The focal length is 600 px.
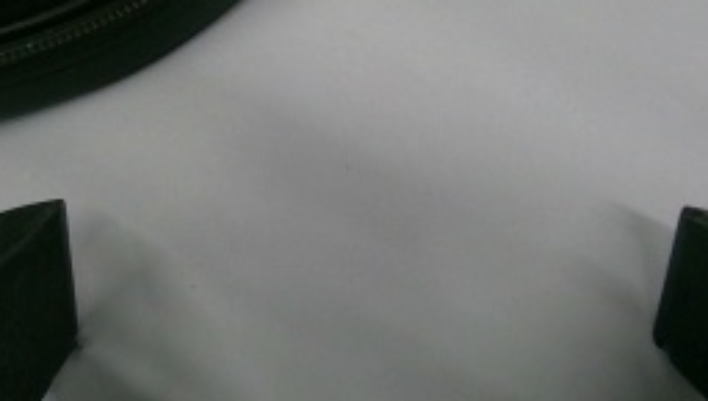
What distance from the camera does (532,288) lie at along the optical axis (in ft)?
0.41

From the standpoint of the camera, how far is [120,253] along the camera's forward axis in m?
0.11

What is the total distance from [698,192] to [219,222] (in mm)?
101

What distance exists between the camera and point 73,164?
0.13m

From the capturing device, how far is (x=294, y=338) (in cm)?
11.9

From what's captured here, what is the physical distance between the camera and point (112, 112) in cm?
13.2

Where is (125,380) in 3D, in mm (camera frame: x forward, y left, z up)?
(96, 37, -29)

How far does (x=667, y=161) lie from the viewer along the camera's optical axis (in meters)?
0.14

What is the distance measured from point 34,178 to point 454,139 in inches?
3.54

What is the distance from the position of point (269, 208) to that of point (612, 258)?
0.07 meters

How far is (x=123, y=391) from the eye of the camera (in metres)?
0.10

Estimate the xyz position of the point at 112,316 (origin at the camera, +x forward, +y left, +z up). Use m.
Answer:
(0.101, 0.042, -0.020)

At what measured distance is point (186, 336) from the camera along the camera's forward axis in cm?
11.8

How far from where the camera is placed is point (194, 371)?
0.12m

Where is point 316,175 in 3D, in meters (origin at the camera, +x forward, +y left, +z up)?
(0.130, 0.008, 0.005)

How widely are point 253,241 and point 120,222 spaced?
2.7cm

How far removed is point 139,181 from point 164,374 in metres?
0.04

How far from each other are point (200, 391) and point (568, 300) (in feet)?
0.24
